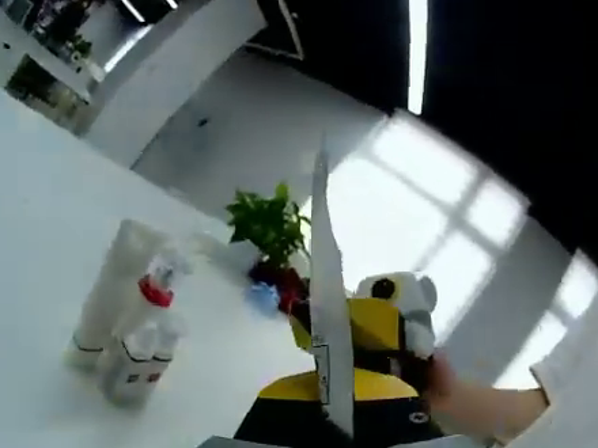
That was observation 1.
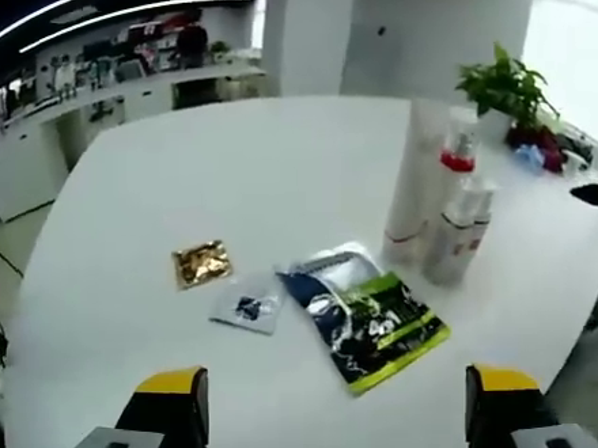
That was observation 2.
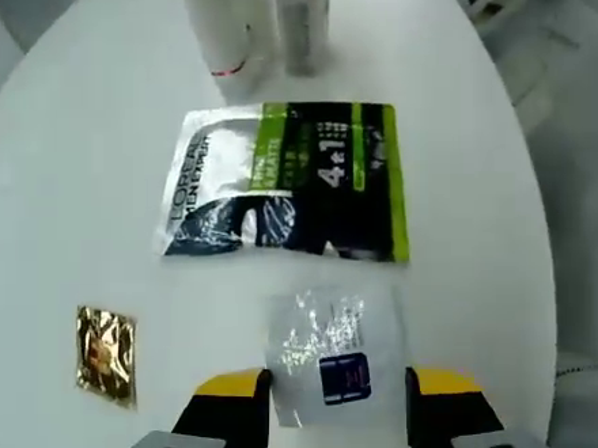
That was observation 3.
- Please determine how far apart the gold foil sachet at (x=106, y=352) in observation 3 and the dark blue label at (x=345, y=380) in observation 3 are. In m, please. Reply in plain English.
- Roughly 0.16 m in a straight line.
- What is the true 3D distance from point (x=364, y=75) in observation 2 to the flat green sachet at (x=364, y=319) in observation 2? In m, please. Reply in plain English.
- 3.41 m or so.
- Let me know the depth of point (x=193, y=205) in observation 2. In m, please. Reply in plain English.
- 0.41 m, roughly.
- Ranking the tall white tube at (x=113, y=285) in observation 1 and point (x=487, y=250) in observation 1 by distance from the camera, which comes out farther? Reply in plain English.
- Point (x=487, y=250) in observation 1 is the farther one.
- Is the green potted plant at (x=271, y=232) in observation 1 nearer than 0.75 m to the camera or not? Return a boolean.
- False
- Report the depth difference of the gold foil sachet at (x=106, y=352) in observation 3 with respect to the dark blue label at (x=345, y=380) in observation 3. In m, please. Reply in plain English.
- About 0.04 m further away.
